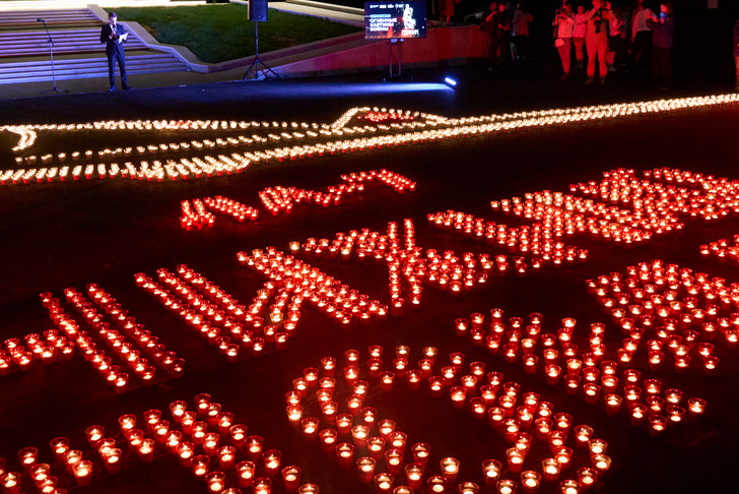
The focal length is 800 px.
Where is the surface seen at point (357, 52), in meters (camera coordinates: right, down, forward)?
(-0.31, -5.22, 21.21)

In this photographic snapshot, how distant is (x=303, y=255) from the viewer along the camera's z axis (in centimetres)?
594

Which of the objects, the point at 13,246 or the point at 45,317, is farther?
the point at 13,246

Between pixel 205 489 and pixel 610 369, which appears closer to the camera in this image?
pixel 205 489

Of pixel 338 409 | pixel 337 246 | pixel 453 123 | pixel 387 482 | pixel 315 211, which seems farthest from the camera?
pixel 453 123

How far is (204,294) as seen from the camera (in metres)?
5.22

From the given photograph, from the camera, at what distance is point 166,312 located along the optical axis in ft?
16.3

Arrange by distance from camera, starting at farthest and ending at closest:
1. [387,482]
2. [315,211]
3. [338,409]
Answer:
[315,211] > [338,409] > [387,482]

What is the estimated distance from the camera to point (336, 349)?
4.41 meters

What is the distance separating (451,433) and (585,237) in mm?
3159

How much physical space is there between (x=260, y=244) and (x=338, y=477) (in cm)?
322

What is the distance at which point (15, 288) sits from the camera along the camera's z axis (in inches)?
214

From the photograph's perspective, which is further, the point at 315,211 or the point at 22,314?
the point at 315,211

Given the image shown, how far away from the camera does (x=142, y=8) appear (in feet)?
90.3

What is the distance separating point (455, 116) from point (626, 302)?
7889 millimetres

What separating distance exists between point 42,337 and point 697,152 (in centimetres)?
742

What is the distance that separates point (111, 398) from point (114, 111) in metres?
11.1

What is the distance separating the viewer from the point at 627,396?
12.4ft

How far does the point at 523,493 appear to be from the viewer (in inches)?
124

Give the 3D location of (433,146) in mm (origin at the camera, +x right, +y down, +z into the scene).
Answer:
(815, -1268, 10033)

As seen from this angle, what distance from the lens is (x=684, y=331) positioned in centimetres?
451

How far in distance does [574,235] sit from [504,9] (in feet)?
48.9

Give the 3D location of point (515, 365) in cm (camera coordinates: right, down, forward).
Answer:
(77, 62, 421)
